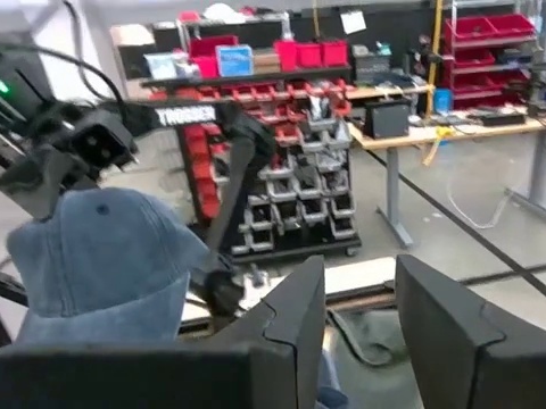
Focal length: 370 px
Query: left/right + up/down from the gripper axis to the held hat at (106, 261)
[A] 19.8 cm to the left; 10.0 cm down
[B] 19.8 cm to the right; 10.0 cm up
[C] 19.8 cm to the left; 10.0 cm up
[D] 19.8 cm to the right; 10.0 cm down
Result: [A] 19.8 cm to the left; 10.0 cm down
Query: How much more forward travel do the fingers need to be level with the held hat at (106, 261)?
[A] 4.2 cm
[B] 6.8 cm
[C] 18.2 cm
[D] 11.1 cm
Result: [C] 18.2 cm
